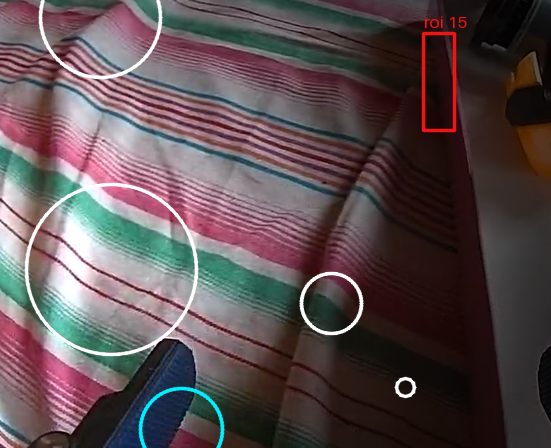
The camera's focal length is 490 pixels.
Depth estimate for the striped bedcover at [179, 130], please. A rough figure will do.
~219 mm.
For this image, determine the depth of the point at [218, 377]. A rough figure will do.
~155 mm.
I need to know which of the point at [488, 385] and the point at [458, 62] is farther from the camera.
The point at [458, 62].
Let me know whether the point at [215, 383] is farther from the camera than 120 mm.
Yes.
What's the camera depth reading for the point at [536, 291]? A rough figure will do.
~164 mm.
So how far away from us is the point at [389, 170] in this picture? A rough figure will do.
~192 mm.
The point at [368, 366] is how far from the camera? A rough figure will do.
~154 mm.
